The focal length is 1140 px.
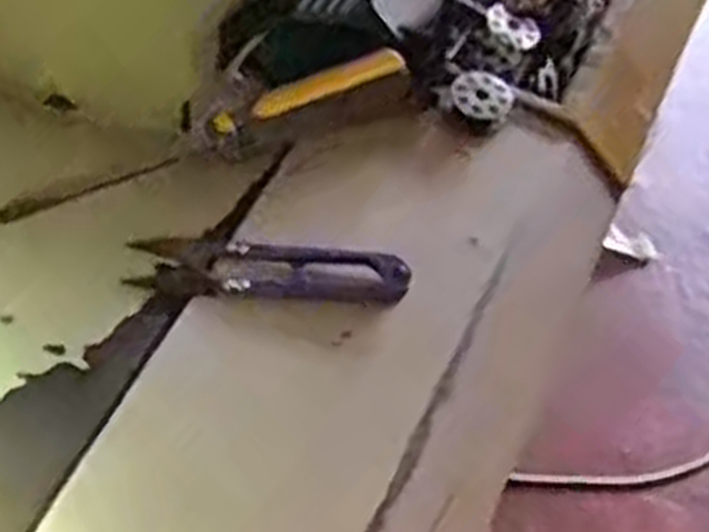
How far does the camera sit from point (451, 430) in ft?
1.308

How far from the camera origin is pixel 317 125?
0.466m

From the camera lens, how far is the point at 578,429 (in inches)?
52.89

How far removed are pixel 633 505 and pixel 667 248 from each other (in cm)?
36.6

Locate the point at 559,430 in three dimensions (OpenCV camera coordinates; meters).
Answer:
(0.235, 0.190, 1.347)

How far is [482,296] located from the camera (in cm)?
42.9

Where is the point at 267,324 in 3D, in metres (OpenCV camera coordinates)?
(-0.032, 0.021, 0.411)

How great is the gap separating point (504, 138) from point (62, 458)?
22.6 cm

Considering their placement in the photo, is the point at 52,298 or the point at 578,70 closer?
the point at 52,298

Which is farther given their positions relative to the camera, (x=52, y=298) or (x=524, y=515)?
(x=524, y=515)

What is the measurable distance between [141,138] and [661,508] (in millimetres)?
981

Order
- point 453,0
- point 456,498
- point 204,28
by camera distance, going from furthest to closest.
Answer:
point 453,0 → point 204,28 → point 456,498

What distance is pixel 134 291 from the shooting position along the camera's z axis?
1.337 feet

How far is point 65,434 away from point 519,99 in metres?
0.234

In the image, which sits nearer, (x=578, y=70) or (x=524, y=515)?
(x=578, y=70)

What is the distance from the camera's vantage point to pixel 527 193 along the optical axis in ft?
1.590

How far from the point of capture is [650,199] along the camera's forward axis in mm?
1512

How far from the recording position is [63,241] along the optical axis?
0.413 metres

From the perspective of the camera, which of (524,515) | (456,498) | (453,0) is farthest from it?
(524,515)

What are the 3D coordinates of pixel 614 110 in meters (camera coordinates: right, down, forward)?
(0.113, -0.068, 0.511)

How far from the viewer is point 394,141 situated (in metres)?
0.471

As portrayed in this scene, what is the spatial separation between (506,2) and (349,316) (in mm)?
189

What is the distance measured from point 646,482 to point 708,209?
0.417 meters
